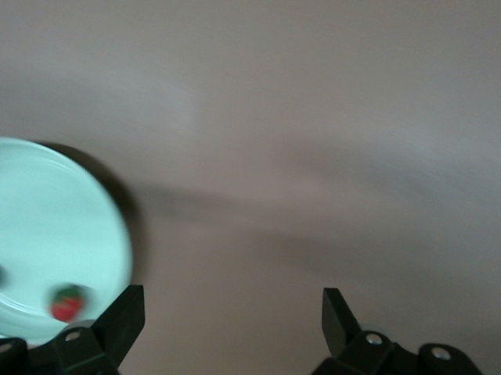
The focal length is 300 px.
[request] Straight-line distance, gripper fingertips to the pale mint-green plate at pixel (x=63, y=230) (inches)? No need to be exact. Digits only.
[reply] 9
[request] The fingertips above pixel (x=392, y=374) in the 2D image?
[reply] Yes.
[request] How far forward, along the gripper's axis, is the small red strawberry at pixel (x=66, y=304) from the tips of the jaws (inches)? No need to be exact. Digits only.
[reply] 5
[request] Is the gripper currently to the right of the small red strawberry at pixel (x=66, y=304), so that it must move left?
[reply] Yes.
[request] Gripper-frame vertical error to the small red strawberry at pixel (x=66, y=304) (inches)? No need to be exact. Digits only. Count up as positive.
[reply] -2
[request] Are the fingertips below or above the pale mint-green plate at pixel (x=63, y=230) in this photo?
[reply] Below.
